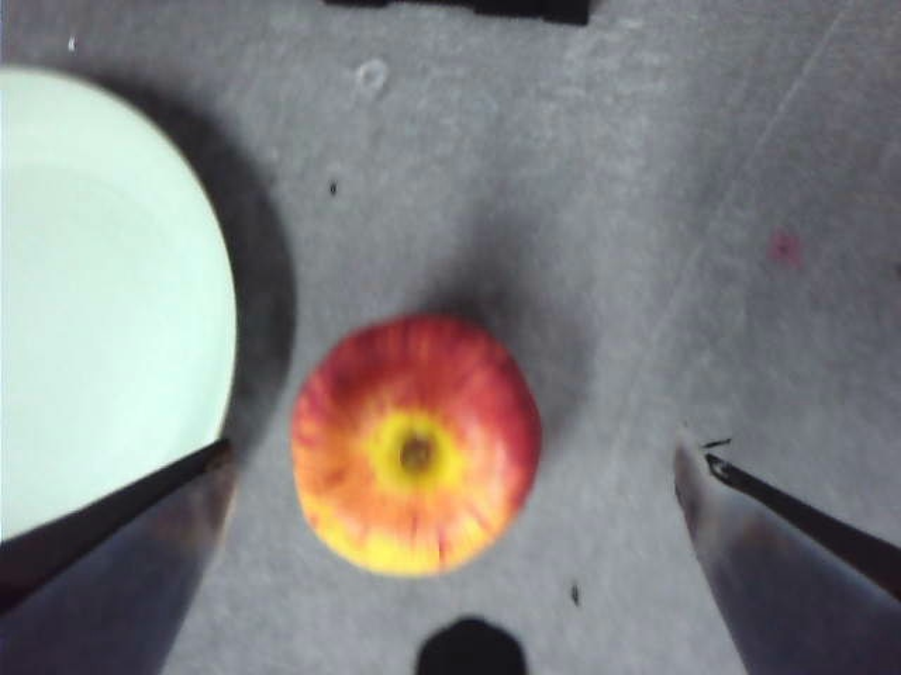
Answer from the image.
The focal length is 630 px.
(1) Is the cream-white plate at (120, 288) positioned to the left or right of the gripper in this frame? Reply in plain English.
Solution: Left, judging by the image.
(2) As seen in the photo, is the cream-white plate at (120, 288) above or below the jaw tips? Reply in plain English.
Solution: In the photo, the cream-white plate at (120, 288) is above the jaw tips.
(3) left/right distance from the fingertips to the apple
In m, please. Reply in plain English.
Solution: Something like 0.011 m left.
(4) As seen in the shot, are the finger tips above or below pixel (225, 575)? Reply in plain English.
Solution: In the shot, the finger tips are above pixel (225, 575).
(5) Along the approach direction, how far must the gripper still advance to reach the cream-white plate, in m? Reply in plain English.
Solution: 0.120 m in the pointing direction.
